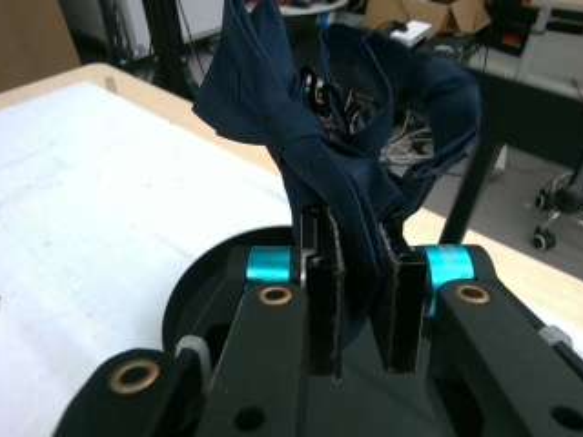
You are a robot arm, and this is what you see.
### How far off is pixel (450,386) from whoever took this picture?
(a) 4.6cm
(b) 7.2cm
b

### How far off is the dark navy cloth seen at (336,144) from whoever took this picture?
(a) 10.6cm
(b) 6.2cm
a

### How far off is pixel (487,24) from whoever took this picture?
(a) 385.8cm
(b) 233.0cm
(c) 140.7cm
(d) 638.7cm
b

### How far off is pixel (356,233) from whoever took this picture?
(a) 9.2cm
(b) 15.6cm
a

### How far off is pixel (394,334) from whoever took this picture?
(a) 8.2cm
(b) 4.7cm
a

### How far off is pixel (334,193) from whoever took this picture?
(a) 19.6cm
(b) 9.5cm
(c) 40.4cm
b

